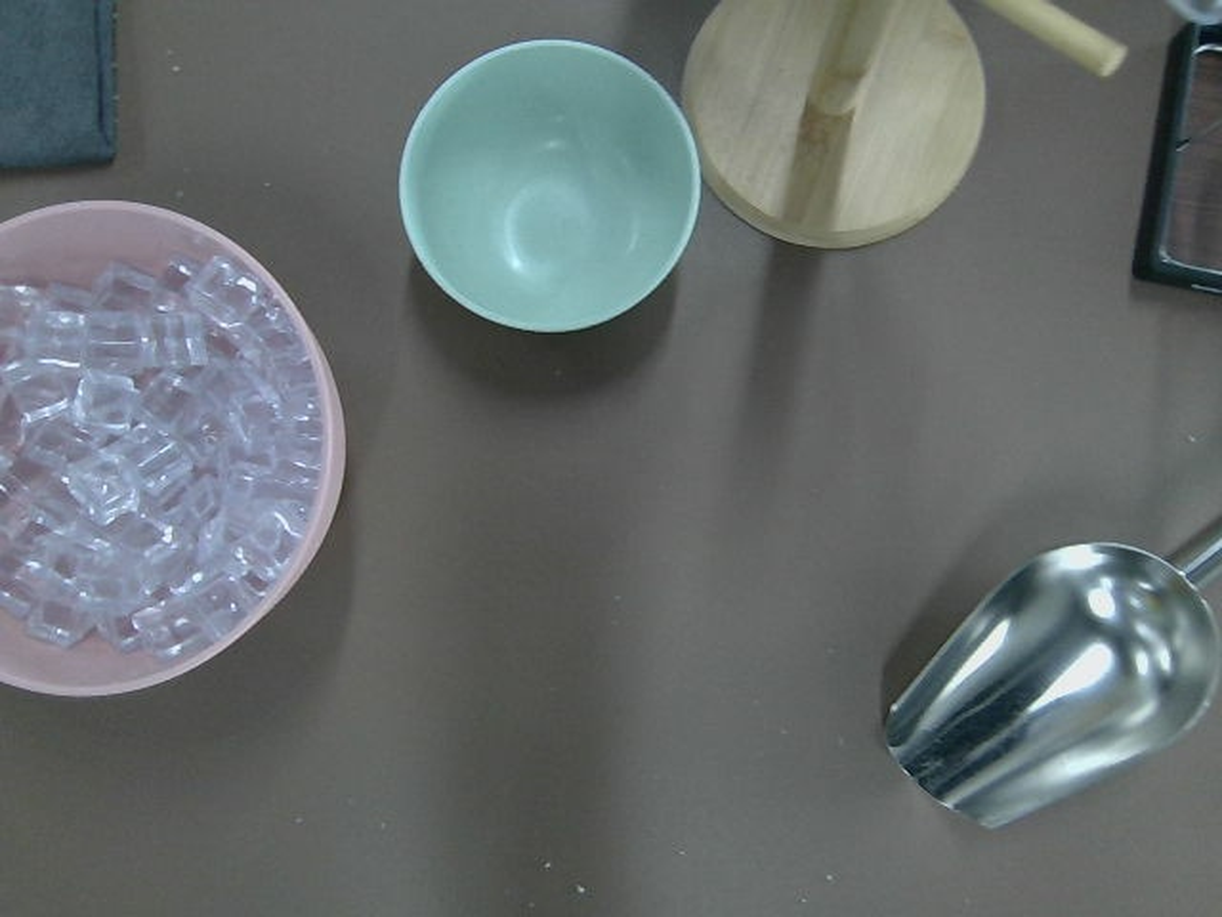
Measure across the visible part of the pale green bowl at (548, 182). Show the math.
Physical span ≈ 13.5 cm
Edge pixels: (400, 187), (701, 187)
Span in pixels = 701 - 400 = 301 px
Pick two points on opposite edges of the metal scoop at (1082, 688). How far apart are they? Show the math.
Physical span ≈ 9.8 cm
Edge pixels: (1020, 569), (1124, 767)
Span in pixels = √((1124 - 1020)² + (767 - 569)²) = 224 px
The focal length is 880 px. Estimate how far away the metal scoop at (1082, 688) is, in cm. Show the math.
Depth = focal length · physical span / span in pixels = 880 · 9.8 / 224 = 38.5 cm
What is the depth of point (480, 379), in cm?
44.5
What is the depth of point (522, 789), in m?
0.43
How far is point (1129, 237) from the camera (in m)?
0.44
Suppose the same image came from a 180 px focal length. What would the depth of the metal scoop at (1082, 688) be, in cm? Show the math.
Depth = focal length · physical span / span in pixels = 180 · 9.8 / 224 = 7.9 cm
